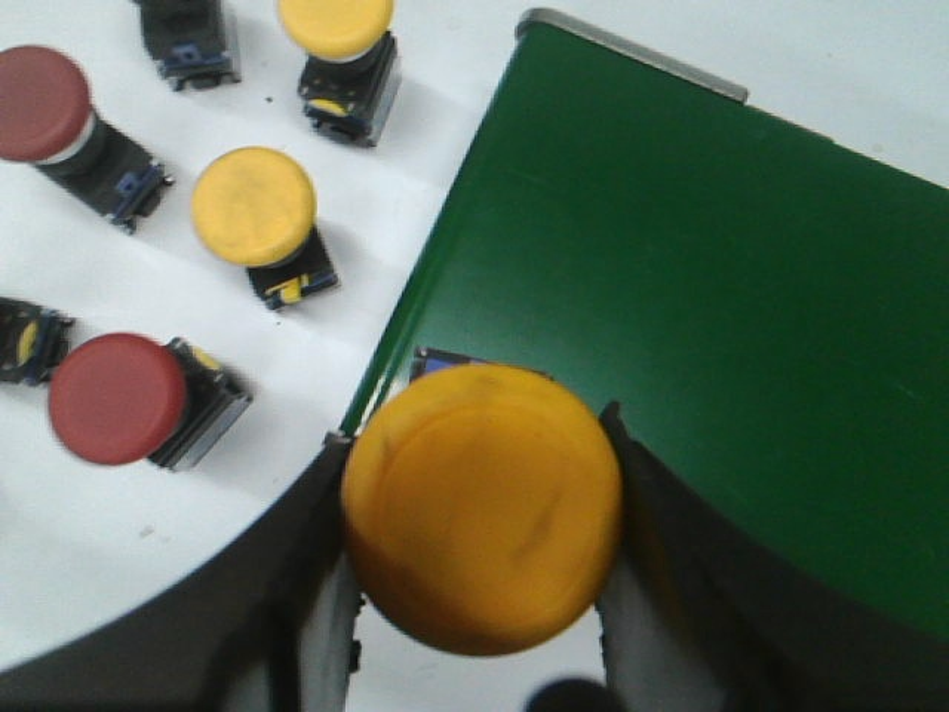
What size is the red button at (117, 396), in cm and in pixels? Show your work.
True span ≈ 3.7 cm
Opposite edges: (117, 334), (117, 463)
Apparent span = 463 - 334 = 129 px
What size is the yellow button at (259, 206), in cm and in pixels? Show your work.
True span ≈ 3.7 cm
Opposite edges: (192, 206), (315, 206)
Apparent span = 315 - 192 = 123 px
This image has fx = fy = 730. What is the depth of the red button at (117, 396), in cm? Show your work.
Distance = focal length * true span / apparent span = 730 * 3.7 / 129 = 20.9 cm
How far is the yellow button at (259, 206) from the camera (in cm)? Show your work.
Distance = focal length * true span / apparent span = 730 * 3.7 / 123 = 22.0 cm
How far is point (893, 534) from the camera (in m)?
0.222
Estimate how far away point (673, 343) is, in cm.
23.0
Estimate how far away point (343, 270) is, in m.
0.299
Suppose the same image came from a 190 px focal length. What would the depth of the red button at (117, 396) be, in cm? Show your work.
Distance = focal length * true span / apparent span = 190 * 3.7 / 129 = 5.4 cm
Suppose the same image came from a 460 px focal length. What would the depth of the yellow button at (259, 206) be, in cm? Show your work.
Distance = focal length * true span / apparent span = 460 * 3.7 / 123 = 13.8 cm
